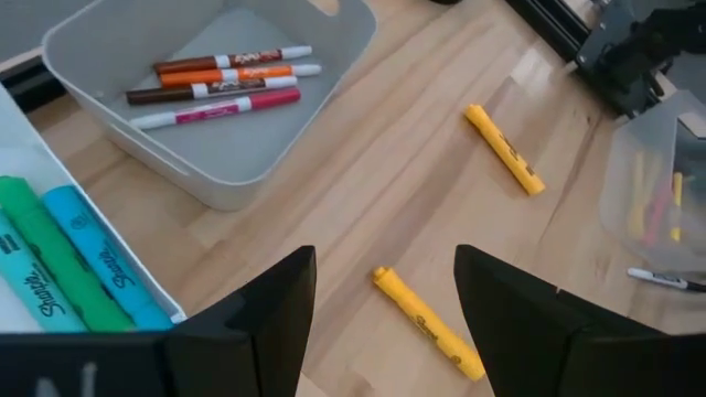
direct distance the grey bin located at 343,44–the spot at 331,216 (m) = 0.152
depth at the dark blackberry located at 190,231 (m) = not in the image
